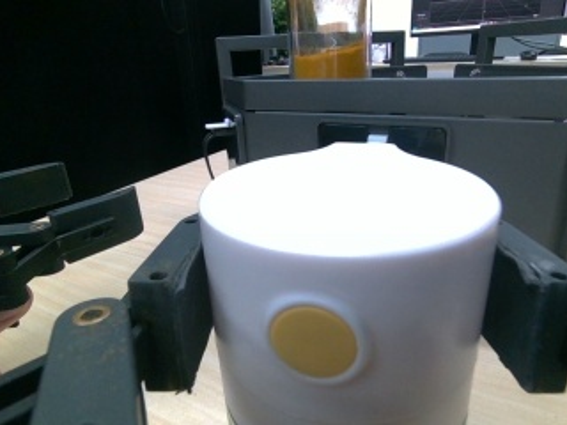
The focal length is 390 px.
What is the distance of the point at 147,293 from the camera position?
73 millimetres

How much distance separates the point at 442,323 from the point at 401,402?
17 mm

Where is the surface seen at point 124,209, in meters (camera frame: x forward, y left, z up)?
(0.213, 0.085, 0.001)

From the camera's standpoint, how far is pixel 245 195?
7.9 centimetres

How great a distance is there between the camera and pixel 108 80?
4.762 ft

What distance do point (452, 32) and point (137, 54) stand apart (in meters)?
1.354

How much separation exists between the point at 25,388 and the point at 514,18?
1.991m

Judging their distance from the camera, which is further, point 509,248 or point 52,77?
point 52,77

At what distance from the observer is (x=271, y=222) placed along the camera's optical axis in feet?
0.222

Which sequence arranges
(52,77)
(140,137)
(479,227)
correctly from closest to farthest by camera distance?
(479,227) < (52,77) < (140,137)

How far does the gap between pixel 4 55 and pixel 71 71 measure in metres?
0.196

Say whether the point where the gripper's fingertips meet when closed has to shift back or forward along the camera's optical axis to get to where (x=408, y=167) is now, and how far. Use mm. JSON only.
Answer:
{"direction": "back", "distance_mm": 24}

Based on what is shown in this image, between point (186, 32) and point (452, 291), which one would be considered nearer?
point (452, 291)

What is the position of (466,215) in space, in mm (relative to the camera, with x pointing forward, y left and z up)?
(67, -33, 0)

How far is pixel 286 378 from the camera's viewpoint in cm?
7.1

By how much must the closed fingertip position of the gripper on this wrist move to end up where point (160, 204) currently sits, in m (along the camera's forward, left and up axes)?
(0.332, 0.153, 0.016)

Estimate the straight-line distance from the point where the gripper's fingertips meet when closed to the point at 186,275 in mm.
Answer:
49

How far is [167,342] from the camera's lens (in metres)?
0.075

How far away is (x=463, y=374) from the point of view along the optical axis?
76 mm

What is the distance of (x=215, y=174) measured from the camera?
0.526 meters

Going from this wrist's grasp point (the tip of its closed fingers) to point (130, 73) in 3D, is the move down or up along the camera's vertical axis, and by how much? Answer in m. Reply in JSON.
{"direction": "up", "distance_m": 0.544}

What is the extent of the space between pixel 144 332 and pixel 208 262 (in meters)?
0.017

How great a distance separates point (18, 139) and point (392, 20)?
292.7 cm

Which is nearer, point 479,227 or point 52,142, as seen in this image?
point 479,227

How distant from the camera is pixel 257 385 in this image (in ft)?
0.249

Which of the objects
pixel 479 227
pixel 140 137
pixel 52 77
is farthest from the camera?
pixel 140 137

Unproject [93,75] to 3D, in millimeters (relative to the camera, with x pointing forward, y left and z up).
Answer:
(1399, 673, 487)
